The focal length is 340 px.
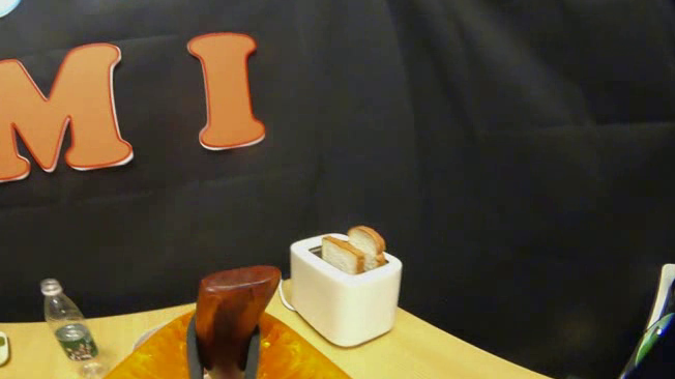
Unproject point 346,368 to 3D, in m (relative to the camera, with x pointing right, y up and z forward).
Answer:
(0.041, -0.317, 0.463)

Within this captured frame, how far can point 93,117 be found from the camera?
53.7 cm

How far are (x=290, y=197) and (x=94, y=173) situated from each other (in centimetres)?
46.8

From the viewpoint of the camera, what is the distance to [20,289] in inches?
19.24

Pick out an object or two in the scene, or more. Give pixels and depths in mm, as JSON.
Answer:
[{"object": "wooden spoon", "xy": [231, 311], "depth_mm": 101}]

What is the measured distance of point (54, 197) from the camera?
51.7 cm

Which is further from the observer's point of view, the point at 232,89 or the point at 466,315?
the point at 466,315

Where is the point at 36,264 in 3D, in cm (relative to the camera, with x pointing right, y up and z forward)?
(-65.3, -22.4, 50.9)

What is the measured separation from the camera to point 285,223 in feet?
2.715

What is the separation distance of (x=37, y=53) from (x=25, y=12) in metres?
0.137

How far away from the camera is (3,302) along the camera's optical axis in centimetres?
46.3

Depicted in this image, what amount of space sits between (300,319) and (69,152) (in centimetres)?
62.1

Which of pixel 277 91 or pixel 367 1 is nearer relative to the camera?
pixel 277 91

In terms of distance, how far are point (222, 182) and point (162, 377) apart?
0.688 meters

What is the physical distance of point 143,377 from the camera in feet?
0.235

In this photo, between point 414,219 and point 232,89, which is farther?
point 414,219

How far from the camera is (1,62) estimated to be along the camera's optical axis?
38.2 centimetres

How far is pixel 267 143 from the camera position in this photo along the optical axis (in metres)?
0.766
